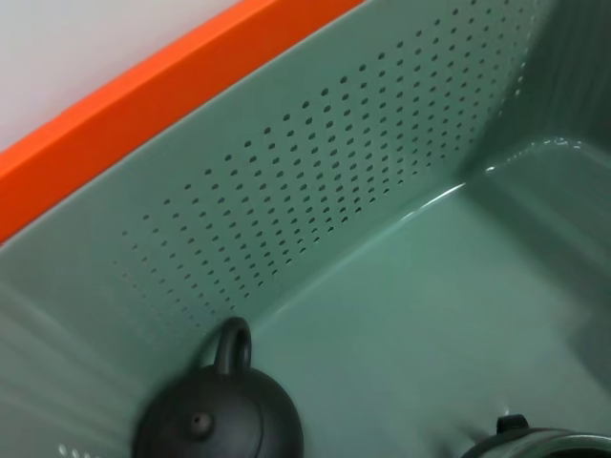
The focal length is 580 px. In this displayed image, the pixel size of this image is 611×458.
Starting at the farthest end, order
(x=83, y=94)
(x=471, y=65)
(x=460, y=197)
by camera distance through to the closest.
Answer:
(x=460, y=197) → (x=471, y=65) → (x=83, y=94)

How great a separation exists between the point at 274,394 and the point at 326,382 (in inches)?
1.78

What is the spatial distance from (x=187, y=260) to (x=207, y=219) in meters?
0.023

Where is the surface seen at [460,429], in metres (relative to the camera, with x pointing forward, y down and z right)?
(0.298, 0.100, 0.082)

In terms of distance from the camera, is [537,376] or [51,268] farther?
[537,376]

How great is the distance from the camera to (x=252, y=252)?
291 millimetres

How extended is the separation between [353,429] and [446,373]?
0.058 meters

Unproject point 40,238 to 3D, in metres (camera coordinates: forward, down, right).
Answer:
(0.200, 0.002, -0.088)

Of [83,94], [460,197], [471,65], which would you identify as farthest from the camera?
[460,197]

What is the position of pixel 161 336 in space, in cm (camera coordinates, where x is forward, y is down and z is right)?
(28.7, 5.1, -6.8)

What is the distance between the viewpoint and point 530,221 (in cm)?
34.8

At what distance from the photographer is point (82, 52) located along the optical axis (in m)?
0.197

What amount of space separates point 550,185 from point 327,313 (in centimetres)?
15.7

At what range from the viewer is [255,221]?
275 millimetres

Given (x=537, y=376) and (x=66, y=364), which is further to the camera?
(x=537, y=376)

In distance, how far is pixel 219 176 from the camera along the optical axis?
237mm

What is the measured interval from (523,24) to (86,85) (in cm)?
21.0

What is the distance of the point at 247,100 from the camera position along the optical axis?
0.219m

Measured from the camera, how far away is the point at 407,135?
301mm

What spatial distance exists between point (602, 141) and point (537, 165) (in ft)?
0.127

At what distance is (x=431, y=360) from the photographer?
317mm

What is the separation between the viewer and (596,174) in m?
0.354

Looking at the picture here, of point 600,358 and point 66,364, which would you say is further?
point 600,358
